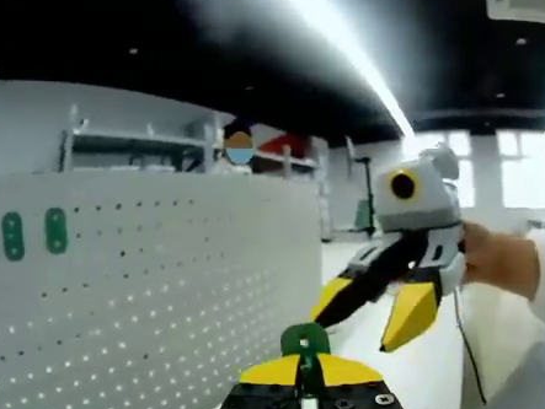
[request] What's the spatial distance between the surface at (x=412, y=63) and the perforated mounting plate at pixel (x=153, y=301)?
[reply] 344.7 centimetres
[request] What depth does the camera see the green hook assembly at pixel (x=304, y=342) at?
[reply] 11.4 centimetres
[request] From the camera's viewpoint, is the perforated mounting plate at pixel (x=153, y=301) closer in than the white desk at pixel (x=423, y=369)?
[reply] yes
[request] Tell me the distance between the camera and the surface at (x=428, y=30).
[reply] 183.6 centimetres
